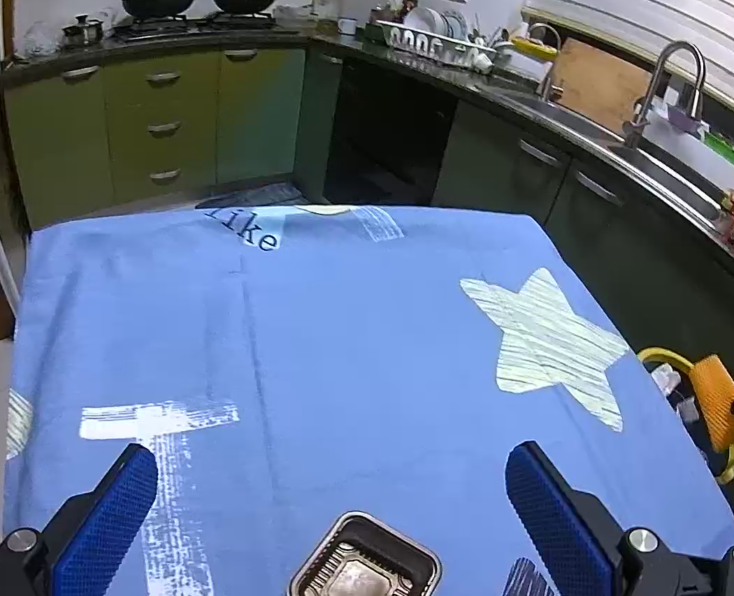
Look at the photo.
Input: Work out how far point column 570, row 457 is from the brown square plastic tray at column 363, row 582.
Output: A straight line from point column 570, row 457 to the brown square plastic tray at column 363, row 582 would be 8.0 in long.
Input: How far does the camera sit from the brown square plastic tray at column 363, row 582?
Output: The depth at the brown square plastic tray at column 363, row 582 is 8.5 in.
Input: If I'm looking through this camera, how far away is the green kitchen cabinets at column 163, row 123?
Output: The depth at the green kitchen cabinets at column 163, row 123 is 58.7 in.
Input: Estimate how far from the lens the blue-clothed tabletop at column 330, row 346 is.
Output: The camera sees the blue-clothed tabletop at column 330, row 346 at a depth of 14.1 in.
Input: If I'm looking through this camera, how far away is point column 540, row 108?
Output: Looking through the camera, point column 540, row 108 is about 45.8 in away.
